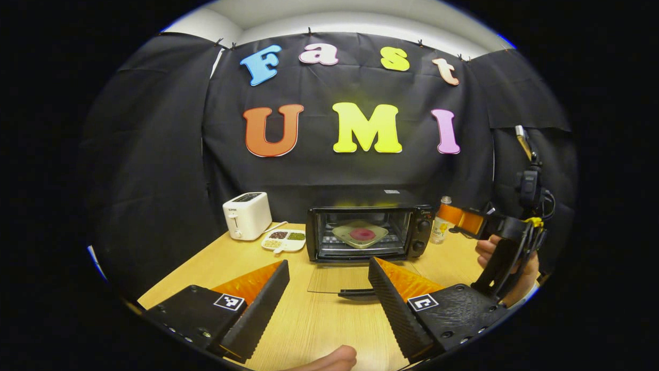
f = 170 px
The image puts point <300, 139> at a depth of 28.4in.
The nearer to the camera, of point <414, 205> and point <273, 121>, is point <414, 205>.
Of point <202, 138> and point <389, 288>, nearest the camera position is point <389, 288>.
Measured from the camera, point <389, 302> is 3.0in away.
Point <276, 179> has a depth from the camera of 29.1in.
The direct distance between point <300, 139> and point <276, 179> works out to 9.1in.
